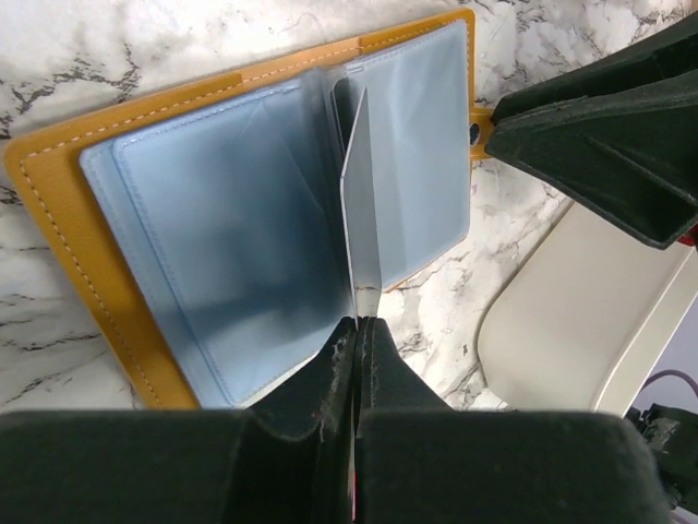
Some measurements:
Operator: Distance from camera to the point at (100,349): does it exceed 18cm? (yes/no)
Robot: No
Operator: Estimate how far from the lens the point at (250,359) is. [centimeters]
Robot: 15.7
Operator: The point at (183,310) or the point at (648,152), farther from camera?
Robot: point at (648,152)
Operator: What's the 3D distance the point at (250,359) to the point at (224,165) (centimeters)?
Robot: 6.4
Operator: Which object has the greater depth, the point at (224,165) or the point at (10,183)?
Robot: point at (224,165)
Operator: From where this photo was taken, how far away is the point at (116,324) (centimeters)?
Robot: 12.8
